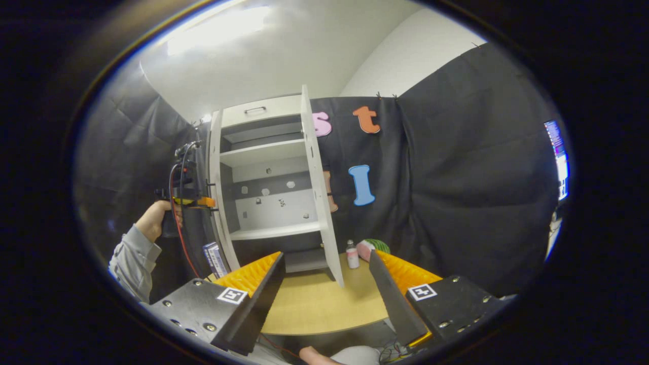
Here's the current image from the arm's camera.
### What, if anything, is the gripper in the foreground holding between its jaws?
The gripper is not holding anything between its jaws.

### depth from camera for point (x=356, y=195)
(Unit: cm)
113.3cm.

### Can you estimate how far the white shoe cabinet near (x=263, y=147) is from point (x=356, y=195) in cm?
71.5cm.

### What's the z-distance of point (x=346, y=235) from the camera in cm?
112.8cm.

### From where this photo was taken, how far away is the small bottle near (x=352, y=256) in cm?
86.8cm.

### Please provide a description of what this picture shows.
A wide-angle view shows a two-jawed gripper facing a pale cabinet with an open door, beside a light wooden surface holding a small bottle and other items, with black curtains and colourful cut-out shapes behind and a person's hand at the left.

